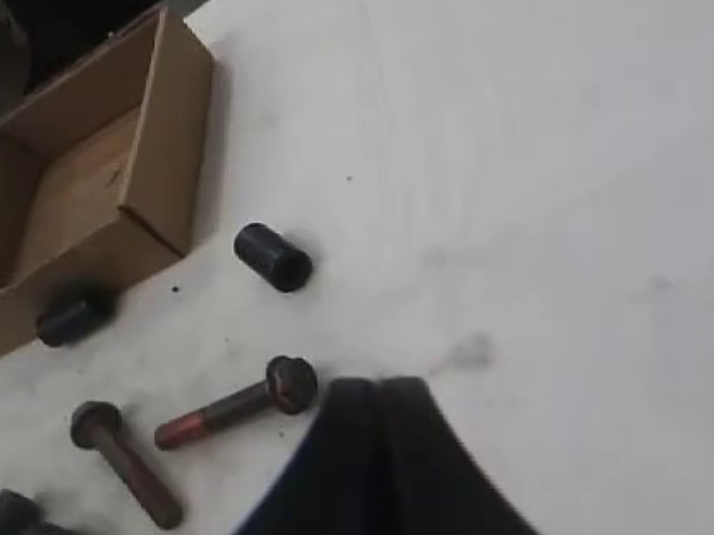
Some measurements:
Am I right that the sleeve at [275, 256] is closer to the camera than the box at [169, 143], or not? (yes/no)
yes

Depth estimate for the spot at pixel [223, 456], please. (Unit: inches)
Depth: 11.9 inches.

Please identify which of the bolt at [235, 403] and the spot at pixel [599, 215] is nearest the camera.
The spot at pixel [599, 215] is closer to the camera.

what is distance of the spot at pixel [416, 463] to the camera
(Unit: inches)
It's roughly 3.7 inches from the lens.

How much is the distance from the box at [169, 143] to the spot at pixel [179, 283]? (Unit: inches)
About 2.7 inches apart.

What depth does the camera see the spot at pixel [495, 139] at? (Unit: inches)
Depth: 11.8 inches.

The spot at pixel [179, 283] vs the spot at pixel [678, 252]: is the first one farther from the camera? (yes/no)
yes

